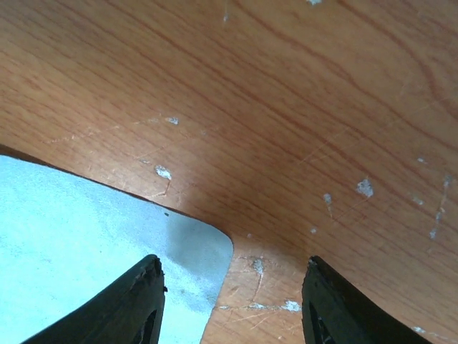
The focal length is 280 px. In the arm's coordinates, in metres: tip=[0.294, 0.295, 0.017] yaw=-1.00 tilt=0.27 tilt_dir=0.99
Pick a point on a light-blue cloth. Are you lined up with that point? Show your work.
Light-blue cloth: pixel (74, 232)
Spot straight below the gripper: (235, 255)
Gap right in the image ≈ -0.064 m
Gap up in the image ≈ 0.006 m
Image right, in the arm's axes = (cos(yaw), sin(yaw)) = (cos(-1.00), sin(-1.00)) = (0.540, -0.841)
Image up, in the arm's axes = (-sin(yaw), cos(yaw)) = (0.841, 0.540)
Move = gap right × image right + gap up × image up = -0.064 × (0.540, -0.841) + 0.006 × (0.841, 0.540) = (-0.030, 0.057) m
New position = tip + move = (0.294, 0.295) + (-0.030, 0.057) = (0.264, 0.352) m
Distance to move = √((-0.030)² + 0.057²) = 0.064 m
Lined up (within 0.02 m)? 0.064 ≥ 0.02, so no
